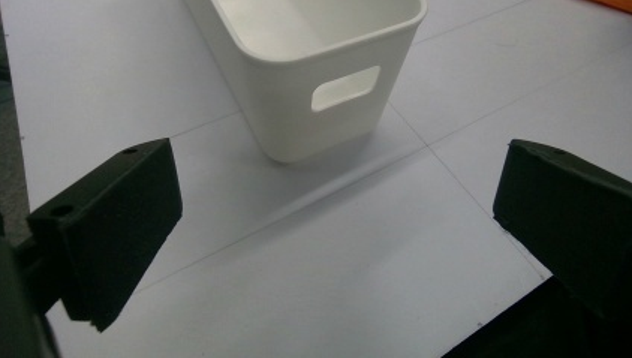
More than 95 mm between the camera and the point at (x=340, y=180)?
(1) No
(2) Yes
2
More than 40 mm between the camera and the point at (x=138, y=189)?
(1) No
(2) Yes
2
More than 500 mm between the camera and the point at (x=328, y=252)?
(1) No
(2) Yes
1
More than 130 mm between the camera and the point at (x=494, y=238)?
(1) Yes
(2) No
1
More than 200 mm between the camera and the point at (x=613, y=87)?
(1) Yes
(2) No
1
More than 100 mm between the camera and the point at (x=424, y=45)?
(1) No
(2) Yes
2
